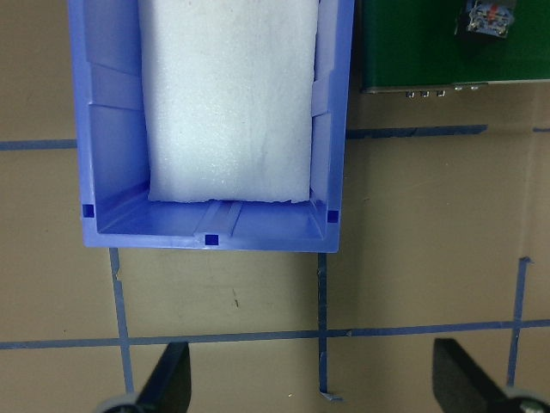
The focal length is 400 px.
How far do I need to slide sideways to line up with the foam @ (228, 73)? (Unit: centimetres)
left by 6.1 cm
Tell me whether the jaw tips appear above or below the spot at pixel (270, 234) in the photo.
below
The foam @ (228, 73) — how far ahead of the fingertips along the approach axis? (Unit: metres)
roughly 0.239 m
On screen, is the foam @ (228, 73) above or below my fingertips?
above
